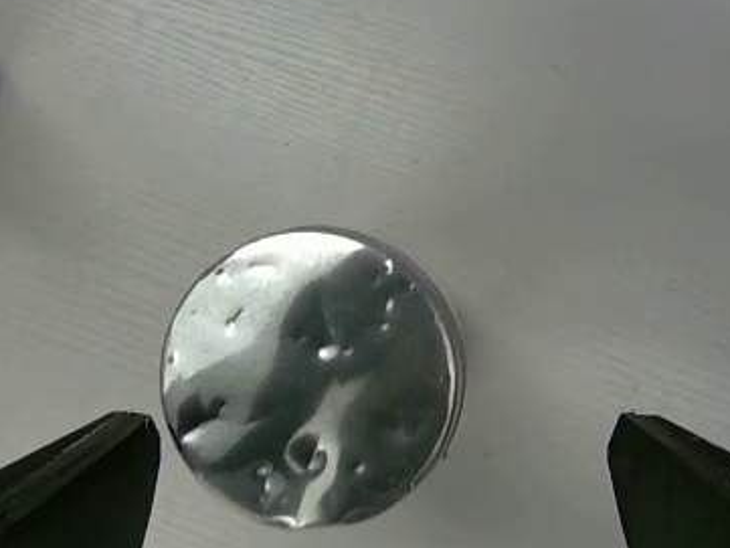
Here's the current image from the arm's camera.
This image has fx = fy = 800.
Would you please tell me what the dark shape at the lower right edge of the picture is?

It appears to be one of the gripper's black fingers.

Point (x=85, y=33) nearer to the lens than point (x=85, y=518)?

no

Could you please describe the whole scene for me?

A round, shiny silver object with a dented top sits on a pale grey surface with a faint wood-grain-like pattern. Two dark gripper fingers reach in from the lower left and lower right edges. The rest of the surface is mostly bare.

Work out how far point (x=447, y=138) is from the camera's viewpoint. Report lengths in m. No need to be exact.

~0.29 meters

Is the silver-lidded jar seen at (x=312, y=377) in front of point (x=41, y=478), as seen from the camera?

no

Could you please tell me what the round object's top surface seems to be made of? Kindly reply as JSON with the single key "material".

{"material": "metal"}

